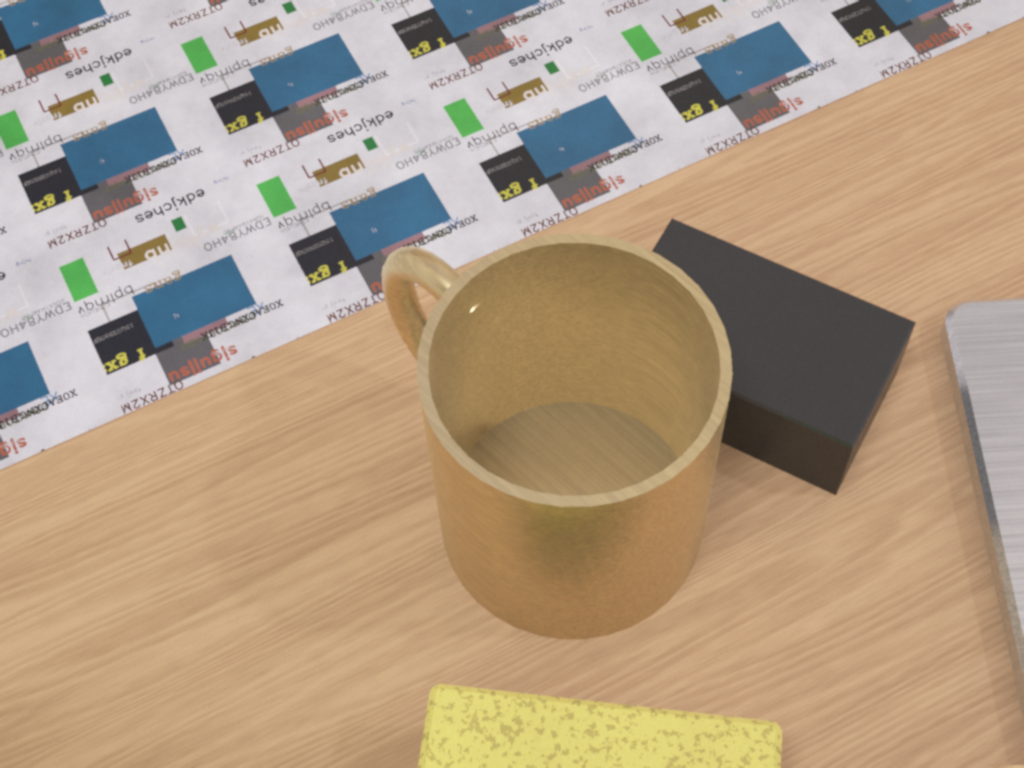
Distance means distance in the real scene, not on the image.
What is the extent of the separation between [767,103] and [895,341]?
0.913 metres

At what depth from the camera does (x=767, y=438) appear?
48.3cm

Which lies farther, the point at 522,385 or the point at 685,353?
the point at 522,385

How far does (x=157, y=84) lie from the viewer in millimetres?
1385

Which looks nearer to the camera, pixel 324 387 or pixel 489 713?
pixel 489 713

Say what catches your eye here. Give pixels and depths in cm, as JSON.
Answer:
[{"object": "box", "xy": [793, 356], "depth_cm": 47.7}]

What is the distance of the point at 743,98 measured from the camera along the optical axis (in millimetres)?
1360

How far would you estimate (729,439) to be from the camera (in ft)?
1.626

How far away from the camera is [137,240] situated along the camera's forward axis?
1.304 metres

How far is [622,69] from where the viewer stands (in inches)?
54.30

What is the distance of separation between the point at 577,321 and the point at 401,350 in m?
0.081

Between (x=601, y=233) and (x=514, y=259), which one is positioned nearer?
(x=514, y=259)

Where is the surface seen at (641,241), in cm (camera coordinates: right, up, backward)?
(4.4, 4.9, -53.9)

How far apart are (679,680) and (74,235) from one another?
96.4cm

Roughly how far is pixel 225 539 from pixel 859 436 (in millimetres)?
196

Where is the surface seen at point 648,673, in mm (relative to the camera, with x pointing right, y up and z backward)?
(40, -85, -464)

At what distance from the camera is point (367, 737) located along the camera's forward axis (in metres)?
0.457

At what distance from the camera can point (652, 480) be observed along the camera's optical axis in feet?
1.283
